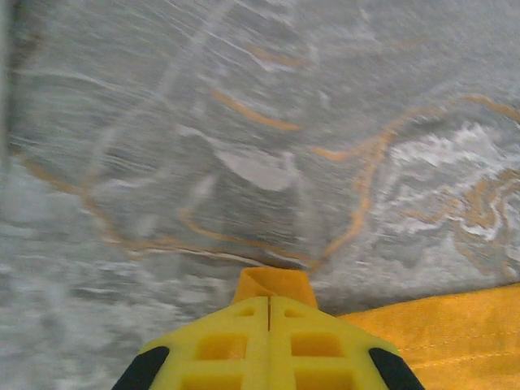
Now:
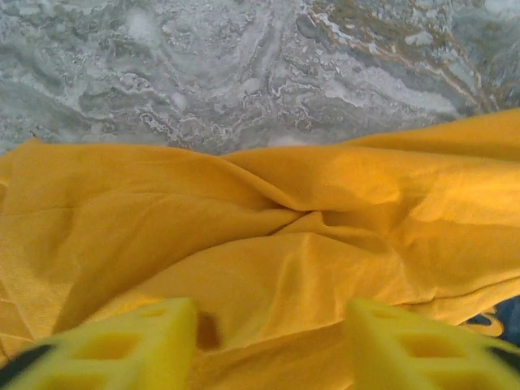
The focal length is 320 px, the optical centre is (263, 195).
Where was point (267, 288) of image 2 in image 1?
out of view
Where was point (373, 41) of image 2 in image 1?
out of view
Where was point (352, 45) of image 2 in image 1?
out of view
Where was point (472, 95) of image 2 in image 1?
out of view
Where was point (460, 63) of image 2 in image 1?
out of view
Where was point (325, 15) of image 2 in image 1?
out of view
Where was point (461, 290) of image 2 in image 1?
out of view
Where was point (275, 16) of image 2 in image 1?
out of view
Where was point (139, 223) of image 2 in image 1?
out of view
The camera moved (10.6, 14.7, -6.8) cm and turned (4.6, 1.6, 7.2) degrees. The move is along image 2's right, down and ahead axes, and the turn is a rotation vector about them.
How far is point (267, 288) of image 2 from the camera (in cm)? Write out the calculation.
Match in image 1: out of view, so can't triangulate
Estimated depth ≈ 12.0 cm
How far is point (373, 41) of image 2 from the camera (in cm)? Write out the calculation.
Match in image 1: out of view, so can't triangulate
Estimated depth ≈ 18.1 cm
